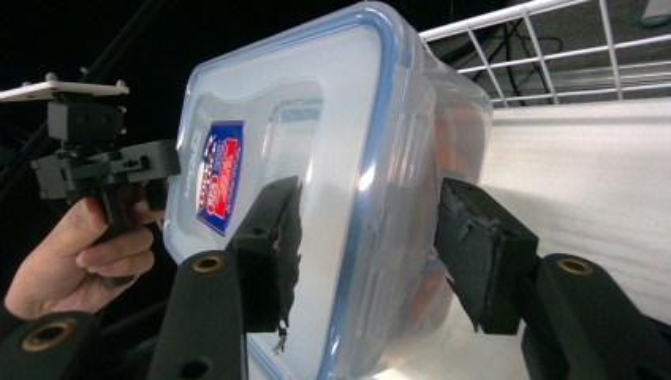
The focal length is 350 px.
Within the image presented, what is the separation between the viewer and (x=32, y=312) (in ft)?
0.922

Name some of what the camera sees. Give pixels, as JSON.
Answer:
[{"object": "lid", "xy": [317, 159]}]

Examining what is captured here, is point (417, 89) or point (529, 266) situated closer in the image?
point (529, 266)

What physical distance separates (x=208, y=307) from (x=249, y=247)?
1.7cm

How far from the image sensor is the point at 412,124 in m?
0.094

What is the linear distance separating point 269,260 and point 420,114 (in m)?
0.056

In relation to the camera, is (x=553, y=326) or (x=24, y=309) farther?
(x=24, y=309)

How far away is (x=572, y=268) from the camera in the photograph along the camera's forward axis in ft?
0.221

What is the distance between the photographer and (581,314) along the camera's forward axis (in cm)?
5.5

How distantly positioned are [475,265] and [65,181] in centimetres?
26.6

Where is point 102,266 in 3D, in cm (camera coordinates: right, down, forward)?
(-18.4, 6.1, 26.9)

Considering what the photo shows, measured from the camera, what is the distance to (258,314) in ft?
0.254

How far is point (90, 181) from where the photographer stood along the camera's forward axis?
0.761 feet

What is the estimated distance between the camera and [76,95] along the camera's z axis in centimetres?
26.6

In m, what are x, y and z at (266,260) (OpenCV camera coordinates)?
(-0.014, 0.015, 0.072)

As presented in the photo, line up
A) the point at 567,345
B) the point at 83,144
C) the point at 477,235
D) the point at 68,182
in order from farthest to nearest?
1. the point at 83,144
2. the point at 68,182
3. the point at 477,235
4. the point at 567,345

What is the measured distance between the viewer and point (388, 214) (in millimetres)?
93

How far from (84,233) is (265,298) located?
249mm
